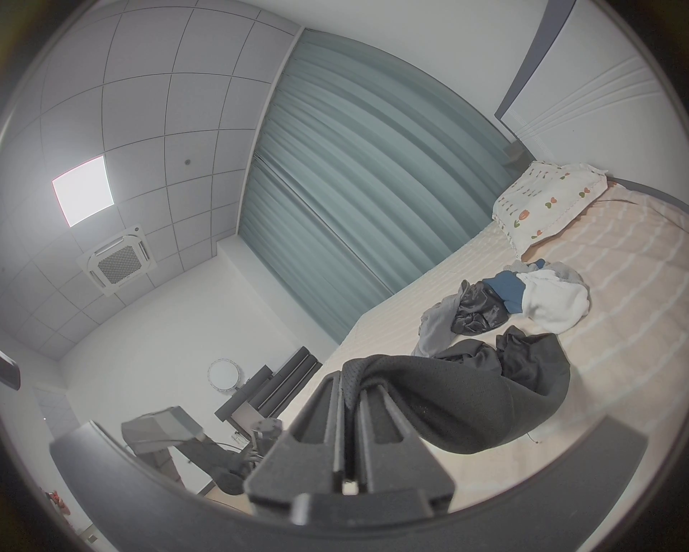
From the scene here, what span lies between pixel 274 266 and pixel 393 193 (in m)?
2.29

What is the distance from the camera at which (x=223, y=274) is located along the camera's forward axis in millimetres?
3118

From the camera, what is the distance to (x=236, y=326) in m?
2.79

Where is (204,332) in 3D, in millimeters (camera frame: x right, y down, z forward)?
(-2243, 901, 2492)

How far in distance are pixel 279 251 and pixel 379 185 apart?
72.67 inches

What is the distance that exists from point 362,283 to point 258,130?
2329 mm

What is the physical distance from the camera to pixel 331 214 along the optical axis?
194.1 centimetres

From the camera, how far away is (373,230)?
1.78m

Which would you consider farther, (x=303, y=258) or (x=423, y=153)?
(x=303, y=258)

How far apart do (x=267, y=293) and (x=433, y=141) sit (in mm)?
2989

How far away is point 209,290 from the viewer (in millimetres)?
2852

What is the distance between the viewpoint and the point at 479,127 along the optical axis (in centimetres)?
93.0

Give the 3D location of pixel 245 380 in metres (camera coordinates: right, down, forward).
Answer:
(-1.508, 1.601, 2.430)

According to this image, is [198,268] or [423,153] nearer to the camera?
[423,153]

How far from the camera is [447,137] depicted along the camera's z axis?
3.509 feet

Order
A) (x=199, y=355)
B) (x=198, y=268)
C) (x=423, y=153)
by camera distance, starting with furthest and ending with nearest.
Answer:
(x=198, y=268) > (x=199, y=355) > (x=423, y=153)

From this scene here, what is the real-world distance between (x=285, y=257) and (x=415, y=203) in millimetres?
2000

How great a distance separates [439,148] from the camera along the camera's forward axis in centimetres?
113.8

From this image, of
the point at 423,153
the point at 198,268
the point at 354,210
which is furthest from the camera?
the point at 198,268

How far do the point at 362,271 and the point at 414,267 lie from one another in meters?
0.59

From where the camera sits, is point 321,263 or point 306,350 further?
point 306,350

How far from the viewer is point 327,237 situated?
2.12 meters

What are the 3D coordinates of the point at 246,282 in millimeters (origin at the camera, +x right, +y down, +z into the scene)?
(-1656, 104, 2932)
